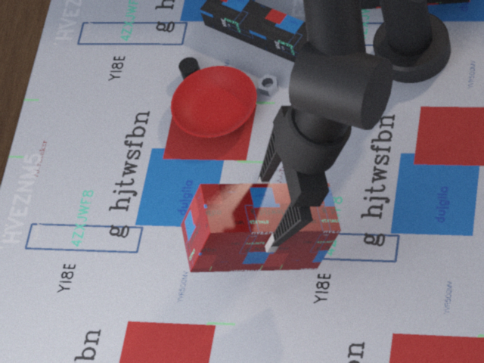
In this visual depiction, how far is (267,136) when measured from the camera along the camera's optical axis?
7.760ft

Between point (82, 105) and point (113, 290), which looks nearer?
point (113, 290)

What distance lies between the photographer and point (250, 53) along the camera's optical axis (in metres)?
2.451

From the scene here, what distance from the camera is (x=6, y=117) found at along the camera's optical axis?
341.4 centimetres

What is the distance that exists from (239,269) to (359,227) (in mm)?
214

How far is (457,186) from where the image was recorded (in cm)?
226.1

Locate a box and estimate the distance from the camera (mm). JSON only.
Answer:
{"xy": [247, 227], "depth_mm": 2047}

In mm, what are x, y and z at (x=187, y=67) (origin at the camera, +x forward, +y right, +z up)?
(2427, -77, 159)

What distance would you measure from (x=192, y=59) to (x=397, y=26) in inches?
12.17

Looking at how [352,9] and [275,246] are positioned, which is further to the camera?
[275,246]

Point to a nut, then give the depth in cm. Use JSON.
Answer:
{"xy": [268, 81], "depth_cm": 241.0}

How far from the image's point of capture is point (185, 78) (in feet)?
7.929

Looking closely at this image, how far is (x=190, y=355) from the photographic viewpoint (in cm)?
220.1

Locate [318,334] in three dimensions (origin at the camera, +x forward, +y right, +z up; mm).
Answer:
(2181, 97, -193)

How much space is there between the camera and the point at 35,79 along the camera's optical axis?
8.210ft

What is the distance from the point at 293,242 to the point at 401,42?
38.5 cm

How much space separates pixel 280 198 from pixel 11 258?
446mm

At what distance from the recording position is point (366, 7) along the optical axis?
8.031ft

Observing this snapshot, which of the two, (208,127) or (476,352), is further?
(208,127)
